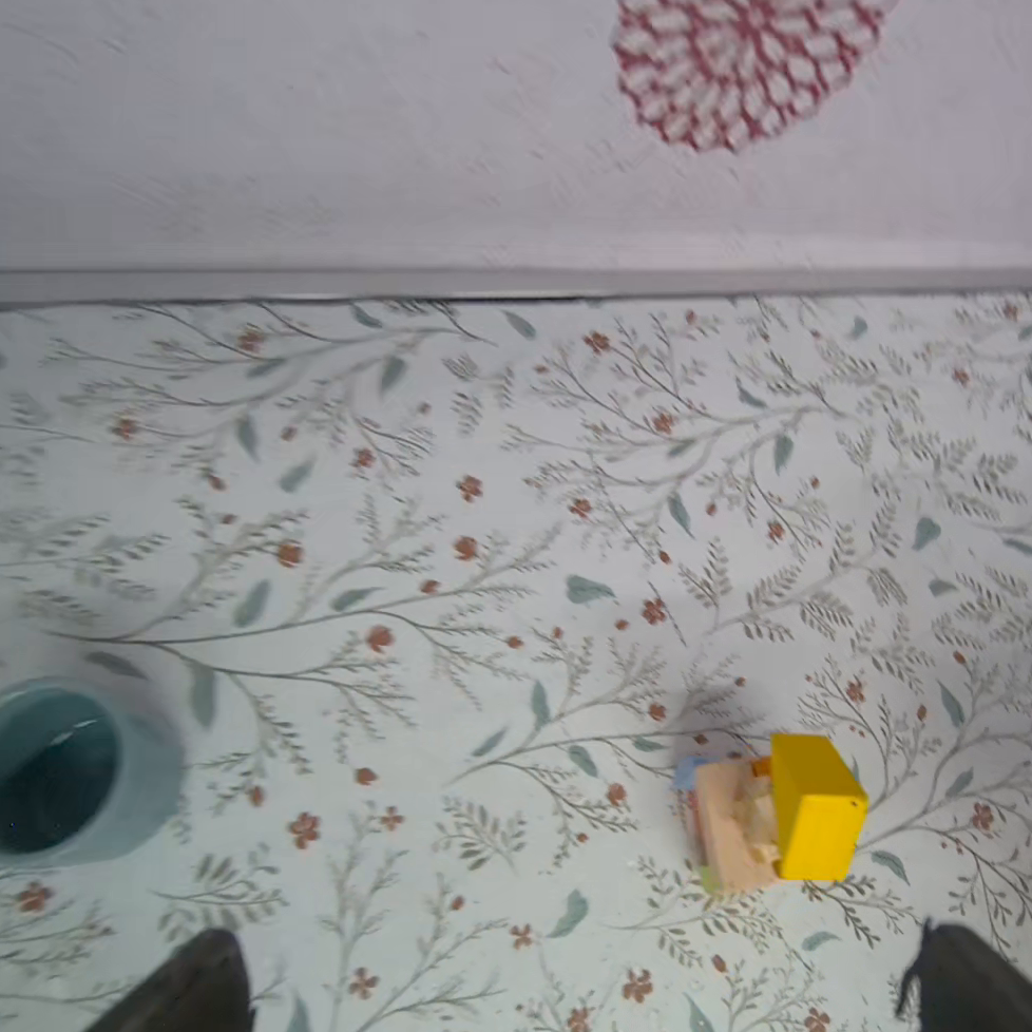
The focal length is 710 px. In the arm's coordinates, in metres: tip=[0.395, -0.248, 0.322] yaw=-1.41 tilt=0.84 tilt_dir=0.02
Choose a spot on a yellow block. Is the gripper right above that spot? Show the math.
Yellow block: at (817, 796)
Where the gripper would land: (494, 886)
Error right in the picture ≈ 0.124 m
Error up in the picture ≈ 0.035 m
Picture right, in the arm's axes = (cos(yaw), sin(yaw)) = (cos(-1.41), sin(-1.41)) = (0.160, -0.987)
Picture up, in the arm's axes = (-sin(yaw), cos(yaw)) = (0.987, 0.160)
Move = error right · picture right + error up · picture up = 0.124 · (0.160, -0.987) + 0.035 · (0.987, 0.160) = (0.054, -0.117) m
New position = tip + move = (0.395, -0.248) + (0.054, -0.117) = (0.449, -0.365) m
Distance to move = √(0.054² + (-0.117)²) = 0.129 m
Lined up (within 0.02 m)? 0.129 ≥ 0.02, so no
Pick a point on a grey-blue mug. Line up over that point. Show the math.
Grey-blue mug: at (64, 761)
Where the gripper would land: (494, 886)
Error right in the picture ≈ -0.223 m
Error up in the picture ≈ 0.060 m
Picture right, in the arm's axes = (cos(yaw), sin(yaw)) = (cos(-1.41), sin(-1.41)) = (0.160, -0.987)
Picture up, in the arm's axes = (-sin(yaw), cos(yaw)) = (0.987, 0.160)
Move = error right · picture right + error up · picture up = -0.223 · (0.160, -0.987) + 0.060 · (0.987, 0.160) = (0.024, 0.230) m
New position = tip + move = (0.395, -0.248) + (0.024, 0.230) = (0.419, -0.018) m
Distance to move = √(0.024² + 0.230²) = 0.231 m
Lined up before the move (within 0.02 m)? 0.231 ≥ 0.02, so no
